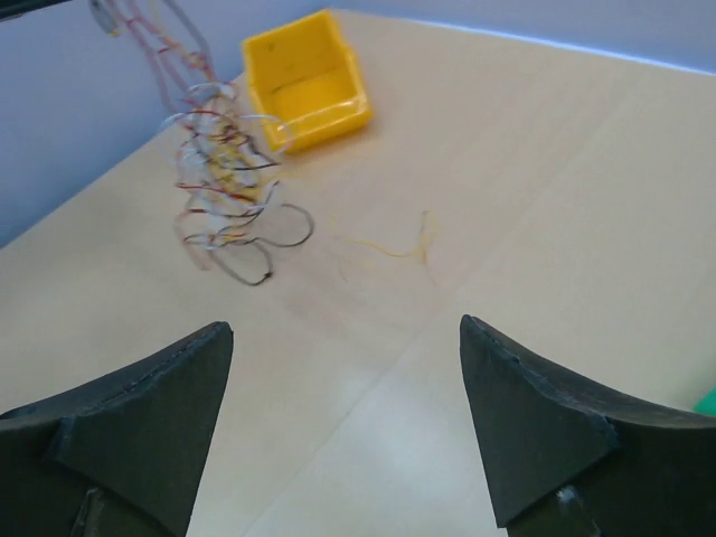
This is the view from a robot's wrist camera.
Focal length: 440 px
distance from camera to the yellow bin at pixel (308, 78)? [centimeters] Format: JSON Answer: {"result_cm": 59.8}
Checking: how far is point (81, 382) from the yellow bin at pixel (308, 78)? [centimeters] Format: JSON Answer: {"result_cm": 45.3}
How far into the scene is point (407, 331), counting from the camera? [centimeters] Format: JSON Answer: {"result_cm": 34.0}
What's the distance to point (493, 402) from the camera position? [centimeters] Format: JSON Answer: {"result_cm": 11.2}
